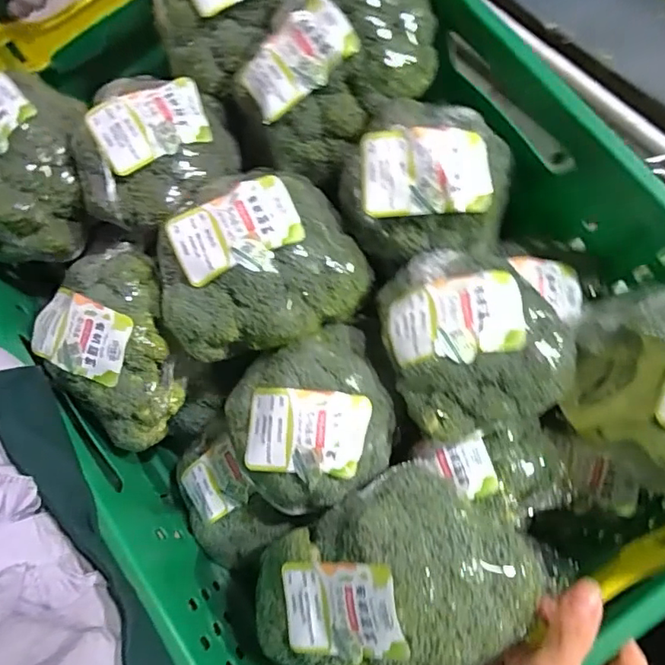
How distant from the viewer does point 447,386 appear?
12.45 inches

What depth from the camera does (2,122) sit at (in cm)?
35.3

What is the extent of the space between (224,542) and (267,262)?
213 mm

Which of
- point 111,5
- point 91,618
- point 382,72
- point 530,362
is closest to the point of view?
point 91,618

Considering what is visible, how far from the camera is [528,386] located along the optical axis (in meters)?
0.309

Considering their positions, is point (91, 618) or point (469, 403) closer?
point (91, 618)

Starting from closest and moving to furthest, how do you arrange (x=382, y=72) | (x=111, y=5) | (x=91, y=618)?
(x=91, y=618), (x=382, y=72), (x=111, y=5)

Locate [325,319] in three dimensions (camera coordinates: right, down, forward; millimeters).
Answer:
(-5, -8, 371)

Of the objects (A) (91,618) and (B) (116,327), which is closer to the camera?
(A) (91,618)

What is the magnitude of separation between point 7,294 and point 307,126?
9.86 inches

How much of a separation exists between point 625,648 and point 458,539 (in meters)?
0.100

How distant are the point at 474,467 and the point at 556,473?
59 mm

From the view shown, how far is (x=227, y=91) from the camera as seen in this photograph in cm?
43.2

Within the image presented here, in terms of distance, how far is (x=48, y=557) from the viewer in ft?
0.781

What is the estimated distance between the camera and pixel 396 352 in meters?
0.329

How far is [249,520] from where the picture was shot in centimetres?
37.9

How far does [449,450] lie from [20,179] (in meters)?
0.345

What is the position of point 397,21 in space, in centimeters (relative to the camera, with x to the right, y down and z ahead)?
(4.2, -20.3, 37.4)

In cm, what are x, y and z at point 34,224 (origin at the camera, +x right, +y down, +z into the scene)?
(-21.1, -7.6, 37.8)

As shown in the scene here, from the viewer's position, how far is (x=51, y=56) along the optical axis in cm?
45.8

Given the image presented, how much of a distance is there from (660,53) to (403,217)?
0.567 m

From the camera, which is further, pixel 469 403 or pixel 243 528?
pixel 243 528

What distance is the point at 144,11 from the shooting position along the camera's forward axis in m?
0.479
